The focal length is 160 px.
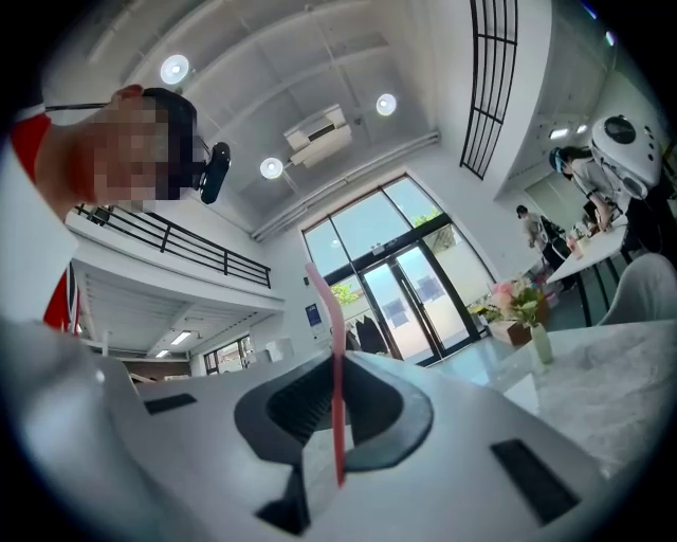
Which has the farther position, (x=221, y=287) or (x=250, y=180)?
(x=250, y=180)

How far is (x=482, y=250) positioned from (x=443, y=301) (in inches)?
52.88

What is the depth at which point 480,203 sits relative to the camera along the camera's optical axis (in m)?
2.81

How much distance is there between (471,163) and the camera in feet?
9.48

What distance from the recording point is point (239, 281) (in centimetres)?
287.1

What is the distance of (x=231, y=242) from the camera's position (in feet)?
11.34

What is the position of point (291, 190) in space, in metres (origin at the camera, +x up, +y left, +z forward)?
(2.537, 1.532, 4.572)

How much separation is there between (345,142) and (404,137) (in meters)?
2.14

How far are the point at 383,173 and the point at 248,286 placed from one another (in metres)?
4.35

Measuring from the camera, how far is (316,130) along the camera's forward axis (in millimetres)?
2533

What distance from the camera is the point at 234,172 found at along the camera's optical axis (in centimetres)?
339.5

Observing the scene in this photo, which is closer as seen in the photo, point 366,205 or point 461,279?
point 461,279

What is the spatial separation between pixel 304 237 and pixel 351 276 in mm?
1825

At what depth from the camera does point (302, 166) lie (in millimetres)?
3987

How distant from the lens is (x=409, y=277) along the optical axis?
324.2 cm

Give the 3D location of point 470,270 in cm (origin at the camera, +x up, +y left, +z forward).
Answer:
(1.1, -275.8, 284.9)
